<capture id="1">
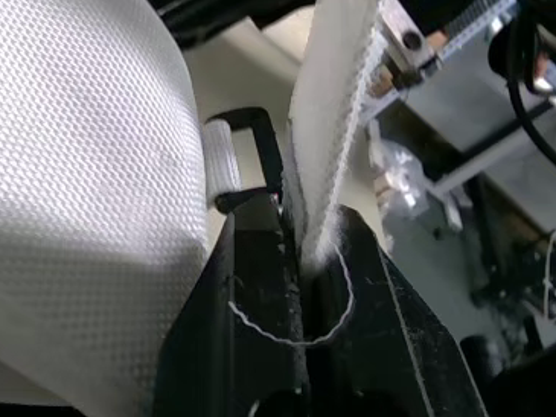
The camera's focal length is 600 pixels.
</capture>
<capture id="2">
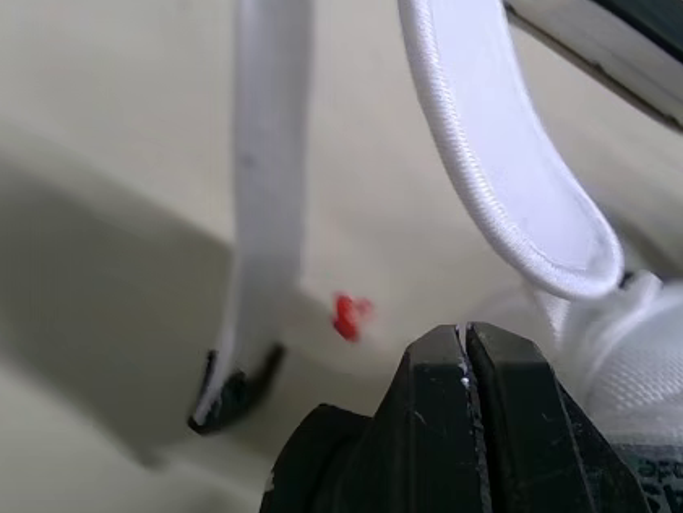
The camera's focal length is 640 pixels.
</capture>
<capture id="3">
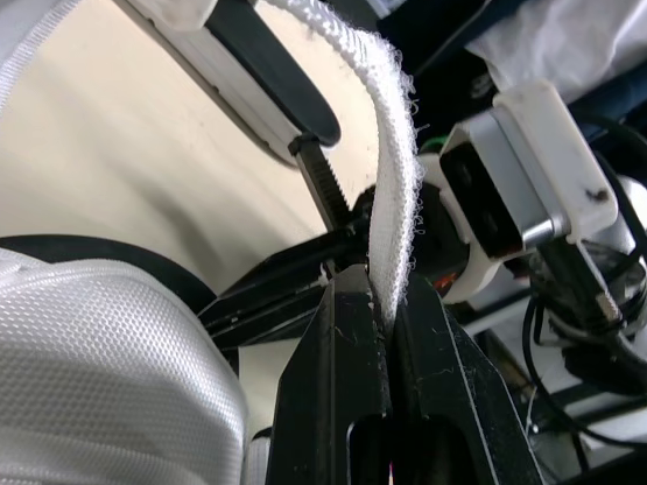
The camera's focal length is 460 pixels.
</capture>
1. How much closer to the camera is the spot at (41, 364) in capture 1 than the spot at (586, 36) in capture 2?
8.6 in.
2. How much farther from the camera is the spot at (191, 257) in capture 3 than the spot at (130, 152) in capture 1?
4.1 in.
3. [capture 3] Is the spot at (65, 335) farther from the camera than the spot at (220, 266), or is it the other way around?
The spot at (220, 266).
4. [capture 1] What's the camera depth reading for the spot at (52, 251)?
3.1 in.
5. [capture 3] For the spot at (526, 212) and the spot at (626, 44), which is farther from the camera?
The spot at (626, 44).
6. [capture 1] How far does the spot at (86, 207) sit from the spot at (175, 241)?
0.6 in.
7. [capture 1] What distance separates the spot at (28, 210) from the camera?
3.1 in.
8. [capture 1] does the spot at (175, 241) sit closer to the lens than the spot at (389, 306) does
No.
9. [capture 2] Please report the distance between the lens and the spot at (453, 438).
2.5 in.
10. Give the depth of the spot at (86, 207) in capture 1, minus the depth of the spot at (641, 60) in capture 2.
-8.0 in.
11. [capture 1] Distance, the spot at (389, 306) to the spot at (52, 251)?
1.7 in.
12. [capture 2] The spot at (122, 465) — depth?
4.7 in.
